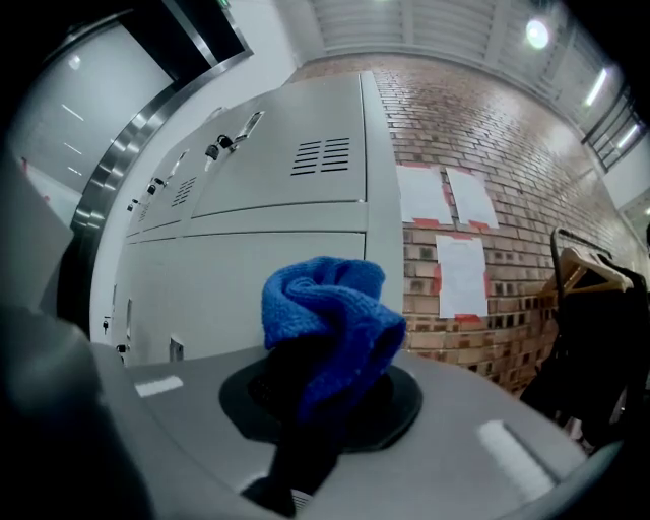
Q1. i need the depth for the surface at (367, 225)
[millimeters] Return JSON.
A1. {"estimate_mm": 125}

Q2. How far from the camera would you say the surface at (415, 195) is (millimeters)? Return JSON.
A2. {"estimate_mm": 563}

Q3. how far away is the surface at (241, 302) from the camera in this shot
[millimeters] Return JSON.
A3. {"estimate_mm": 133}

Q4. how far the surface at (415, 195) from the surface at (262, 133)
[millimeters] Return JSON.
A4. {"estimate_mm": 602}

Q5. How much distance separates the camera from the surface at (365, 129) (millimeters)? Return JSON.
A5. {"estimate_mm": 159}

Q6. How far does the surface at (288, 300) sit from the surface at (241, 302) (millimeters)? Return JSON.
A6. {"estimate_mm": 94}

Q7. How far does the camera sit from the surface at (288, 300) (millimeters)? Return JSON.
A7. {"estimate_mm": 68}

